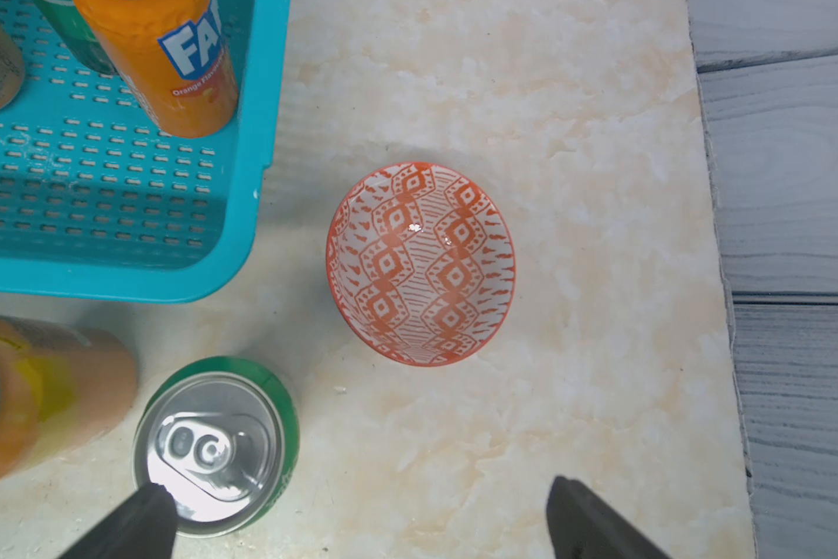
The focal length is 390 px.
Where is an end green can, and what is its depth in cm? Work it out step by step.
Pixel: (216, 440)
Endpoints: (164, 382), (272, 506)
Apparent span = sqrt((272 - 164)^2 + (506 - 382)^2) = 164 px
True span ≈ 5.9 cm
Depth = focal length * true span / apparent span = 390 * 5.9 / 164 = 14.0 cm
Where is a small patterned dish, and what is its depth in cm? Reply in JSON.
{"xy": [420, 262], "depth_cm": 27.8}
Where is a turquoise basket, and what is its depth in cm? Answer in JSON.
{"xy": [49, 198], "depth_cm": 25.8}
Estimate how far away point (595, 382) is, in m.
0.29
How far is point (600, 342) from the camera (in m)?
0.30
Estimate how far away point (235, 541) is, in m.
0.24
